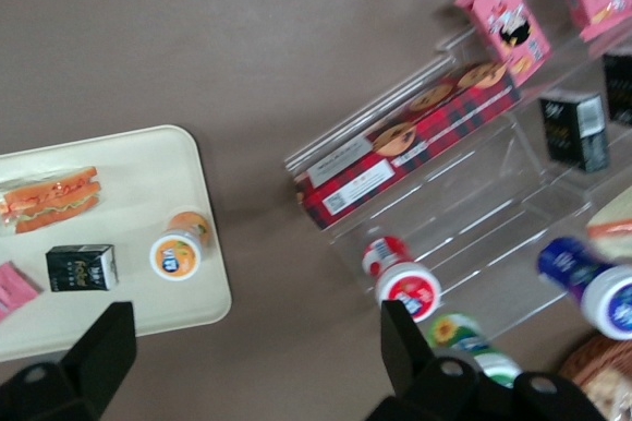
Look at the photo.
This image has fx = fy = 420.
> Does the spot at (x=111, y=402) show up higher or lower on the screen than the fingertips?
The spot at (x=111, y=402) is lower in the camera image.
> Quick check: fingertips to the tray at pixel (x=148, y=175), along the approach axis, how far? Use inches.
Around 14.1 in forward.
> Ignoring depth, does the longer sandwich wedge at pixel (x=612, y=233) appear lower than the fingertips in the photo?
No.
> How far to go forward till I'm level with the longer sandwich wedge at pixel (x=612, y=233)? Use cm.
About 21.4 cm, forward only.
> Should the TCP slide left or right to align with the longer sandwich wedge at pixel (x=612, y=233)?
Right, that's it.
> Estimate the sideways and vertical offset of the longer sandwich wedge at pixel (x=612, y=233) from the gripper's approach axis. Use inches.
Shift 11.8 in right and 1.6 in down.
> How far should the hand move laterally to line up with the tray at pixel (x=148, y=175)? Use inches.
Around 6.4 in left.
